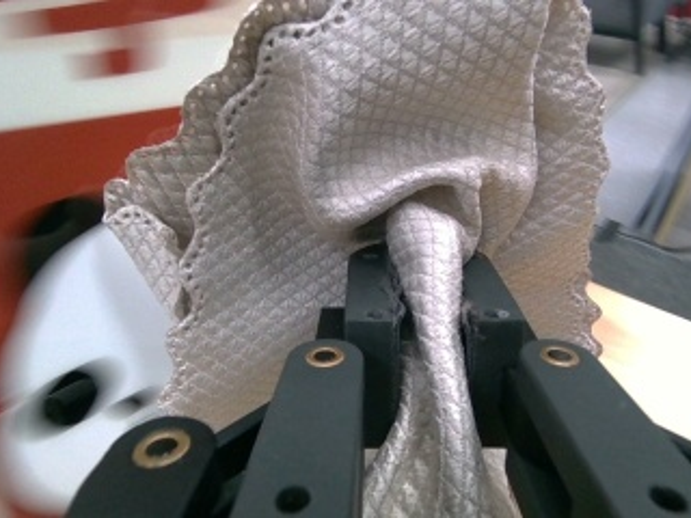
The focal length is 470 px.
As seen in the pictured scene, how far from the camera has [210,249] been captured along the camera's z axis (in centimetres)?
9.1

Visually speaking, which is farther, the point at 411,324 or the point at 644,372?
the point at 644,372

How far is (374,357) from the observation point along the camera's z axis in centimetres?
7.5

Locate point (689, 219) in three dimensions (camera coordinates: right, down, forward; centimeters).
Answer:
(102.6, -11.9, 132.2)

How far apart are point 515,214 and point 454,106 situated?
0.084 feet

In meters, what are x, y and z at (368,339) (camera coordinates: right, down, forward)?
(0.004, 0.013, 0.075)

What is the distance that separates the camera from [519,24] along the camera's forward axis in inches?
3.09

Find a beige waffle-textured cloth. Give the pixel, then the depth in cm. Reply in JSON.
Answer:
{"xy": [407, 139], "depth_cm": 8.8}

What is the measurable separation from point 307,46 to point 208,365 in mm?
65

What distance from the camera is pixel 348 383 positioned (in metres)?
0.07

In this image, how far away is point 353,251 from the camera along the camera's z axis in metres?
0.10

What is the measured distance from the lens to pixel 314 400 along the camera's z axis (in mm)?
62

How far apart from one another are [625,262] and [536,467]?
138.5 cm

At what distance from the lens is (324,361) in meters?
0.07

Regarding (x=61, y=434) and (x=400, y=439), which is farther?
(x=61, y=434)

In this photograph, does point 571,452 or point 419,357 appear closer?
point 571,452

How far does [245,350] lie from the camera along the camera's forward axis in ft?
0.33
